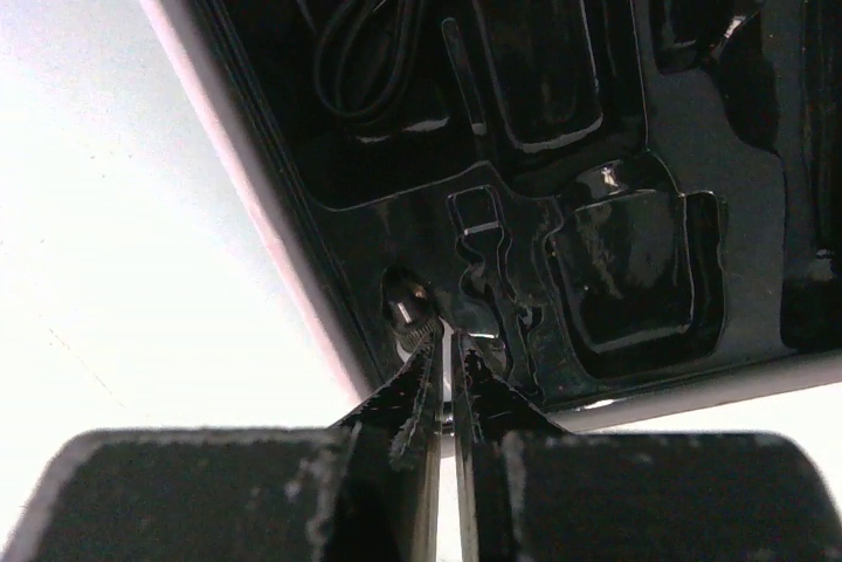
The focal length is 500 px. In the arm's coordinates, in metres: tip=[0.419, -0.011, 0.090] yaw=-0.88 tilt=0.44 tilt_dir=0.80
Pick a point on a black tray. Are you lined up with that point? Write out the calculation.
Black tray: at (756, 151)
Where the gripper would land: (450, 307)
Offset right in the picture: about 0.087 m
Offset up in the picture: about 0.052 m
Picture right, in the arm's axes = (cos(yaw), sin(yaw)) = (cos(-0.88), sin(-0.88)) = (0.637, -0.771)
Picture up, in the arm's axes = (-sin(yaw), cos(yaw)) = (0.771, 0.637)
Move = offset right * picture right + offset up * picture up = 0.087 * (0.637, -0.771) + 0.052 * (0.771, 0.637) = (0.096, -0.034) m
New position = tip + move = (0.419, -0.011) + (0.096, -0.034) = (0.515, -0.045) m
Distance to move = sqrt(0.096^2 + (-0.034)^2) = 0.102 m
Lined up (within 0.02 m)? 0.102 >= 0.02, so no
